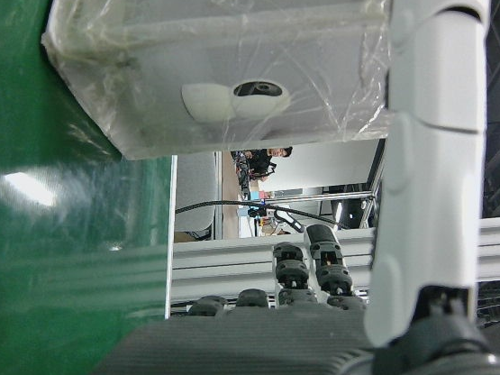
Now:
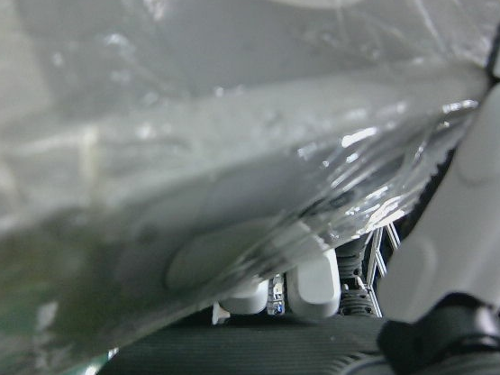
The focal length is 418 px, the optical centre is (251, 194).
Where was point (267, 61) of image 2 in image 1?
out of view
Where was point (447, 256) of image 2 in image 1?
moved
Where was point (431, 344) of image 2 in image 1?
on the gripper
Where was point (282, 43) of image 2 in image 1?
out of view
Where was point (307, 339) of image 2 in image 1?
on the gripper
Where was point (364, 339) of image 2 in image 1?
on the gripper
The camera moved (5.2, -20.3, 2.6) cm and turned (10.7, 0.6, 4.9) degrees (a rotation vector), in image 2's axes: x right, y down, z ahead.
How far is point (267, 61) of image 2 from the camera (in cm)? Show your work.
Match in image 1: out of view, so can't triangulate
Estimated depth ~ 11.0 cm
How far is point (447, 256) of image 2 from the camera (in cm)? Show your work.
Match in image 1: it moved, so can't triangulate
Estimated depth ~ 7.8 cm
